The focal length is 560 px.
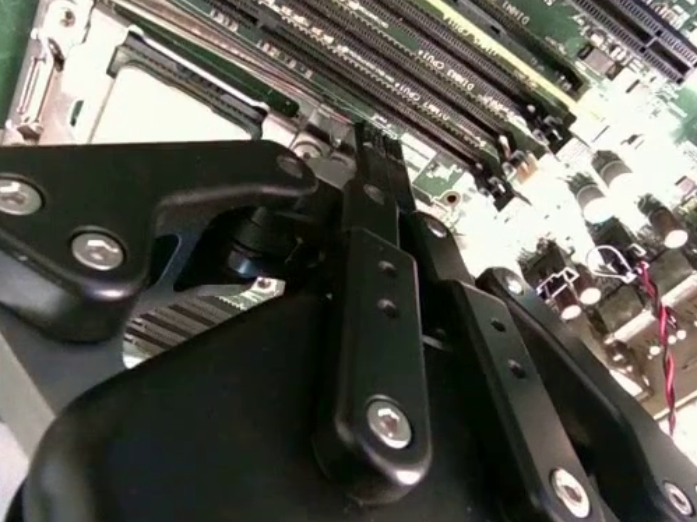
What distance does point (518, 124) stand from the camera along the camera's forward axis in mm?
150

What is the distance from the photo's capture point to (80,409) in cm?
6.0

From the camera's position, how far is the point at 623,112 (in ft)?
0.500

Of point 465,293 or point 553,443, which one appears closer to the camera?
point 553,443

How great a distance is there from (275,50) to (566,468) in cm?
11.7

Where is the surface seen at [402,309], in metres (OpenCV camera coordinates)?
(0.009, 0.008, 0.092)

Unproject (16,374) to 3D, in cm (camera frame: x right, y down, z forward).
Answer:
(-4.2, 1.5, 6.8)

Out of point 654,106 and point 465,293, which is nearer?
point 465,293

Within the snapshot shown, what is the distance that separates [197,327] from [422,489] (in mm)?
150

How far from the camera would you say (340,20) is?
13.7 cm

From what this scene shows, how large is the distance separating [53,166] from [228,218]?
0.121ft

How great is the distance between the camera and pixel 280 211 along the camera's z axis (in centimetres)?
11.4

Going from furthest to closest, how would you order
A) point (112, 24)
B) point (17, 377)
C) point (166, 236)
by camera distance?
point (112, 24) > point (166, 236) > point (17, 377)

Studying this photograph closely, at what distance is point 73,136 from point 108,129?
0.038 ft

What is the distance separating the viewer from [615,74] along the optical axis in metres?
0.145

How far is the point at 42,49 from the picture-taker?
139 mm

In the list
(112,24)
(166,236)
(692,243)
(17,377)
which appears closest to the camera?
(17,377)

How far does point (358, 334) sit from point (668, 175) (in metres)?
0.129

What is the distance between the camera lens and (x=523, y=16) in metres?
0.139

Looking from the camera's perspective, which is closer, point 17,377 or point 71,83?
point 17,377

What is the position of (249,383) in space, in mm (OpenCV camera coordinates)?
(-13, 16, 73)

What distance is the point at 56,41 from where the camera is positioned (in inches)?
5.43
